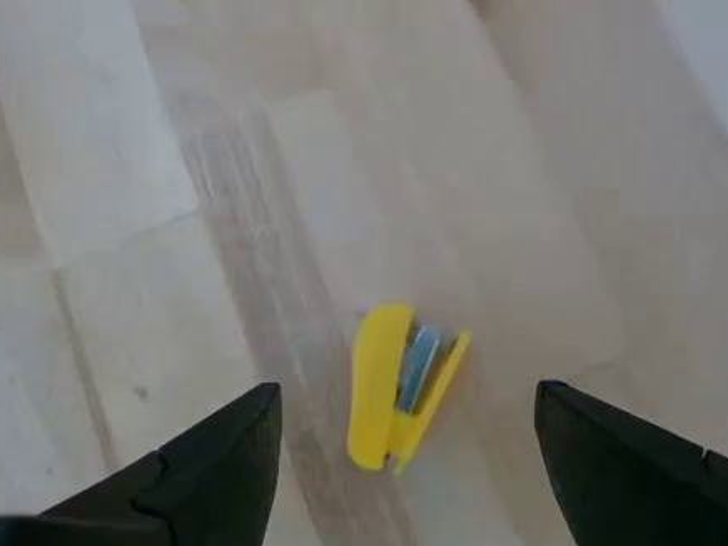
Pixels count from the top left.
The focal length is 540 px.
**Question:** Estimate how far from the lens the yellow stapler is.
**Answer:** roughly 5 inches

